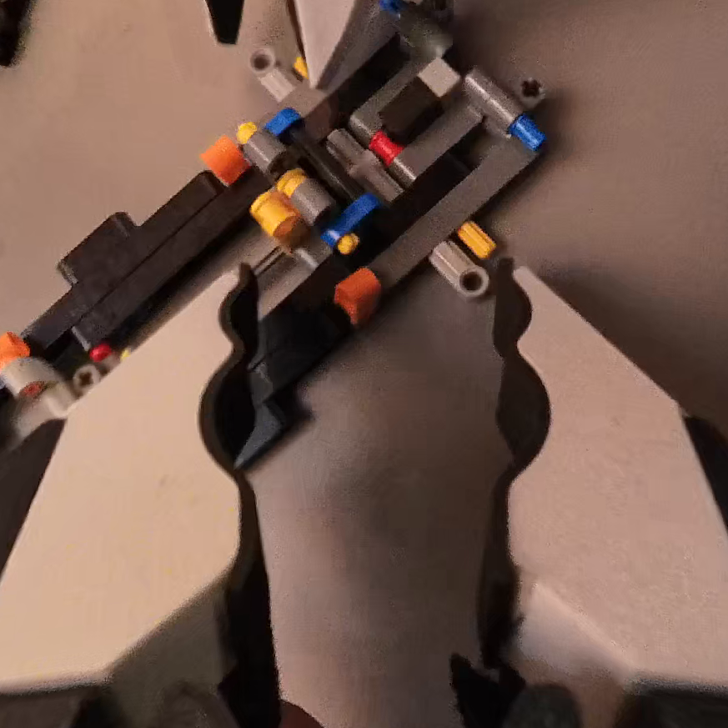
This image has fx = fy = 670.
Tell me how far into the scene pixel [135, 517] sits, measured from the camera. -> Around 7.8 cm.
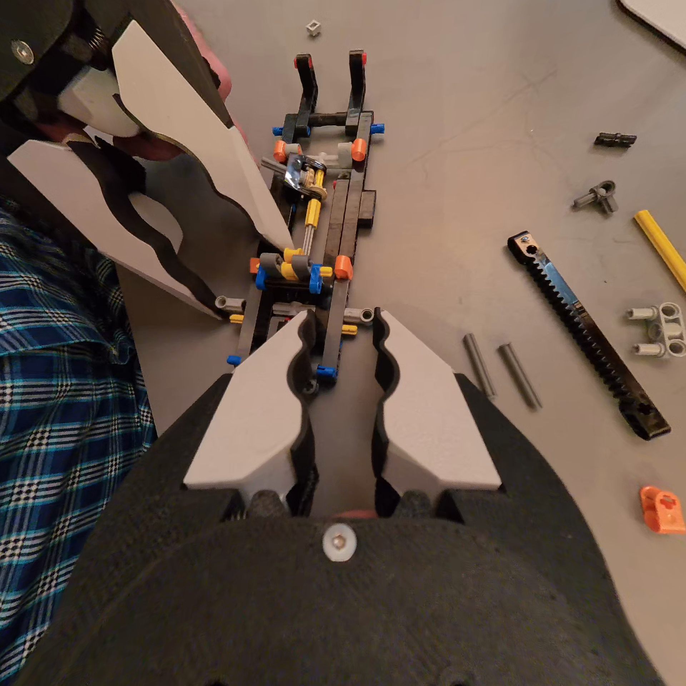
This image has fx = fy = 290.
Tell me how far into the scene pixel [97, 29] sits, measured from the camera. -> Around 10.5 cm.
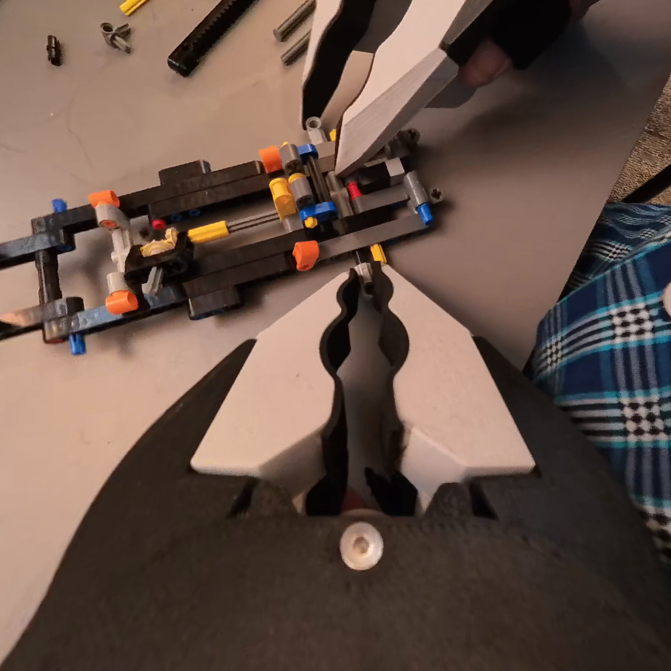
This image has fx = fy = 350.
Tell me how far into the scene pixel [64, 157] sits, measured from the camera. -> Around 18.3 cm.
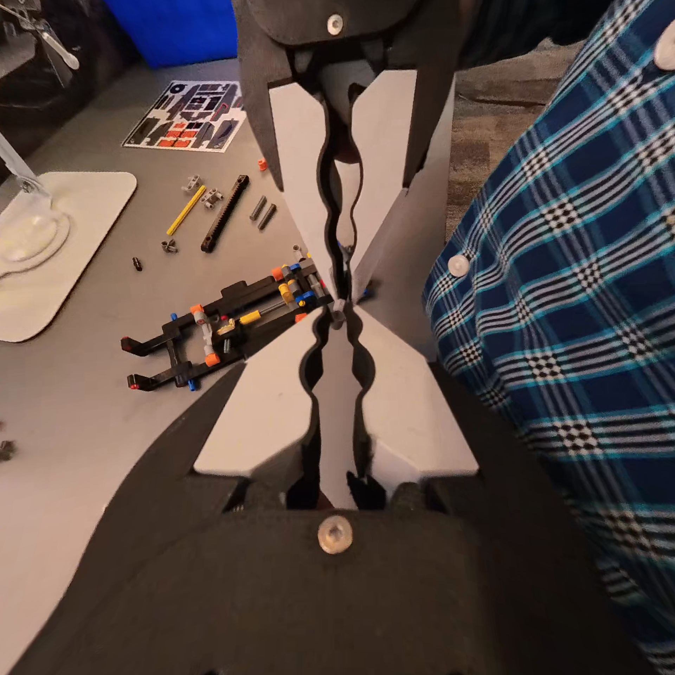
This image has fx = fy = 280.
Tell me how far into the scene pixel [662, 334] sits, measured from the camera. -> Around 5.9 cm.
